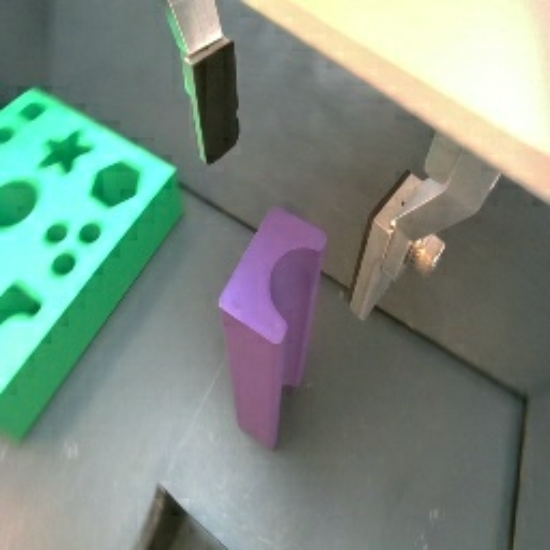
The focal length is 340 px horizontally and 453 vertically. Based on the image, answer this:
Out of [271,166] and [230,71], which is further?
[271,166]

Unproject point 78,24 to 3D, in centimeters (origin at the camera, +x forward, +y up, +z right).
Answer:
(43.8, 24.8, -25.1)

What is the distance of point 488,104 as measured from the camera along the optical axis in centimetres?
6.4

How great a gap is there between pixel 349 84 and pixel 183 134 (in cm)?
19.4

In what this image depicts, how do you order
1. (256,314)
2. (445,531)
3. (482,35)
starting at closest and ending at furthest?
(482,35), (256,314), (445,531)

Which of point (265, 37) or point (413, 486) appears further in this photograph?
point (265, 37)

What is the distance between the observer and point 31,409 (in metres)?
0.278

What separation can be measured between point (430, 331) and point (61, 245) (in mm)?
351

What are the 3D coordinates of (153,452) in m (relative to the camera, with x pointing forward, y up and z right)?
(0.277, -0.111, -0.096)

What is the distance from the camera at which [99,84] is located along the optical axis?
1.434 ft

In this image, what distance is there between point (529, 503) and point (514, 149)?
0.281 metres

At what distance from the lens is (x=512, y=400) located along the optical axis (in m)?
0.299

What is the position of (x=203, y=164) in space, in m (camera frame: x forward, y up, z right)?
(0.391, 0.097, -0.077)

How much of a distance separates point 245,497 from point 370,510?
0.322 feet

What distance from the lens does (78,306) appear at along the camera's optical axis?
0.953ft

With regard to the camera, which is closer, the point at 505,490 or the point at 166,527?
the point at 166,527

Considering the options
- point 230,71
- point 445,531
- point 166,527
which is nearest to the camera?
point 230,71

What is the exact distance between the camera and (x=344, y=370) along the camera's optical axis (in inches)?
12.26

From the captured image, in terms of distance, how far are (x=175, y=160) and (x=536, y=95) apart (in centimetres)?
38.8

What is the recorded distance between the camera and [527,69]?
6.2 centimetres

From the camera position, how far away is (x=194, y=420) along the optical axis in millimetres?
289

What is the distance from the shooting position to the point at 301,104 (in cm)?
33.9

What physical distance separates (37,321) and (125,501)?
13.1 centimetres
